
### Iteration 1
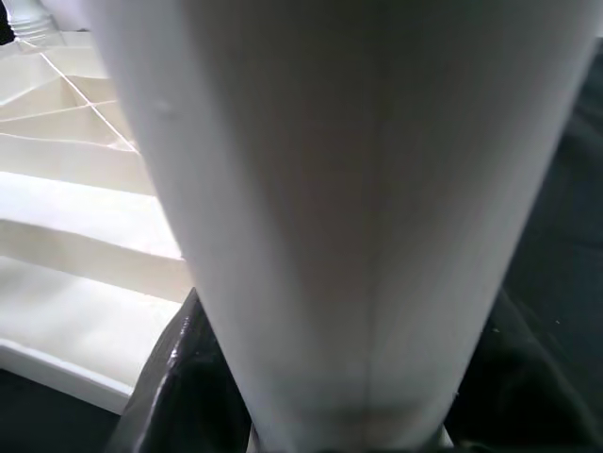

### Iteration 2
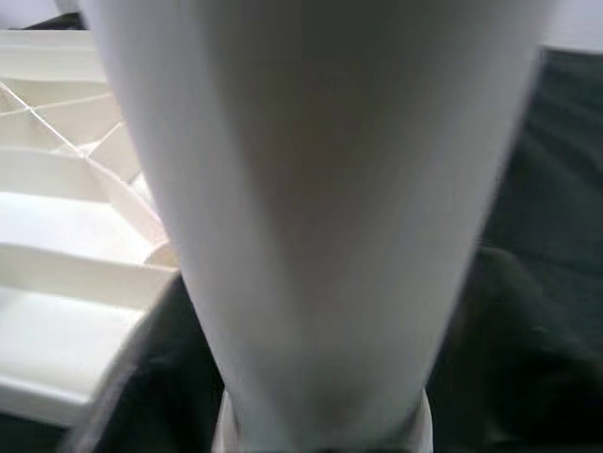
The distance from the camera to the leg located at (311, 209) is 1.9 inches.
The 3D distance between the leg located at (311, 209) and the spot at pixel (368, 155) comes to 0.4 inches.
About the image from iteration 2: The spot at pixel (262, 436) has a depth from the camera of 2.5 inches.
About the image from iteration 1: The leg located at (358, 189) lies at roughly 1.9 inches from the camera.
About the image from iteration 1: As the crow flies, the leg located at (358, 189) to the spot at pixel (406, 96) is 0.5 inches.
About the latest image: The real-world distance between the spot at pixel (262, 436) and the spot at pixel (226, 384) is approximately 0.4 inches.
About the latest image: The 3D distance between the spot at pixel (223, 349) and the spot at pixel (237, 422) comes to 0.7 inches.
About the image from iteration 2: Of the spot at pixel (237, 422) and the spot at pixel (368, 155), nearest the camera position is the spot at pixel (368, 155).
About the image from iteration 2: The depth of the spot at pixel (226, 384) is 2.5 inches.
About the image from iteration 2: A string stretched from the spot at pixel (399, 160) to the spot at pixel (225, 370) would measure 1.6 inches.
